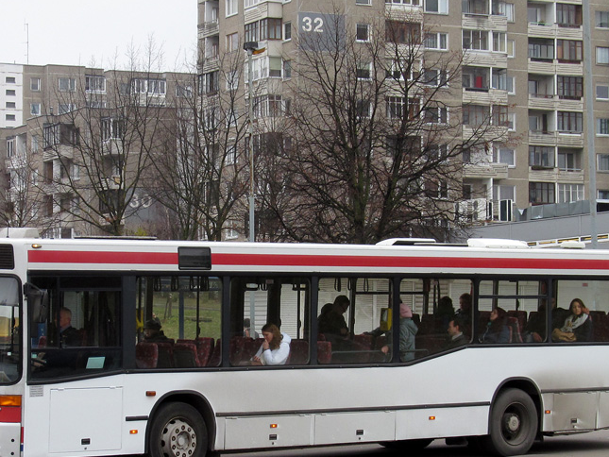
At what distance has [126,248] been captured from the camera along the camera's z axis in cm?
1301

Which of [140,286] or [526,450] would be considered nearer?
[140,286]

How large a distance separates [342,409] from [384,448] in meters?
3.15

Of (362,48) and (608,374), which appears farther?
(362,48)

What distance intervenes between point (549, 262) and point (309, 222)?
17.4 metres

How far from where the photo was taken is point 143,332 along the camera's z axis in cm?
1306

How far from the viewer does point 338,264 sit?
1444 cm

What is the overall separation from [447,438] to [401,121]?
18243mm

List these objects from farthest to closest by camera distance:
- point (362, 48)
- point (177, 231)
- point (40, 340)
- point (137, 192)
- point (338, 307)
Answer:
1. point (137, 192)
2. point (177, 231)
3. point (362, 48)
4. point (338, 307)
5. point (40, 340)

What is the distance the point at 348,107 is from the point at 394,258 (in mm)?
18854

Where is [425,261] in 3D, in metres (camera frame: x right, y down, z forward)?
(1.55, 0.42, 15.29)

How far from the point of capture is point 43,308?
40.4 ft

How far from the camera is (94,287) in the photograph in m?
12.7

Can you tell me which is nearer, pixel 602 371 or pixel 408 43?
pixel 602 371

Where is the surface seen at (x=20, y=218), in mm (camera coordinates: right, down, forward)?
(-13586, -471, 56197)

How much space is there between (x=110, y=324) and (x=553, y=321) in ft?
21.7

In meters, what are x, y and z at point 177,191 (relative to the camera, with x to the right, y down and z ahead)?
(-5.04, -1.48, 46.68)

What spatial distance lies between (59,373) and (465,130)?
36.4 meters

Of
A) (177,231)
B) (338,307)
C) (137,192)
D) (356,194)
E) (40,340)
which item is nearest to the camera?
(40,340)

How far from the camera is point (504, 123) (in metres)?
37.6

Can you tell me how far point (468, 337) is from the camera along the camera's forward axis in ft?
51.3

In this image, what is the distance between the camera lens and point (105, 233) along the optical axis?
47889 millimetres

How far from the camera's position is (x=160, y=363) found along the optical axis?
13.1 meters
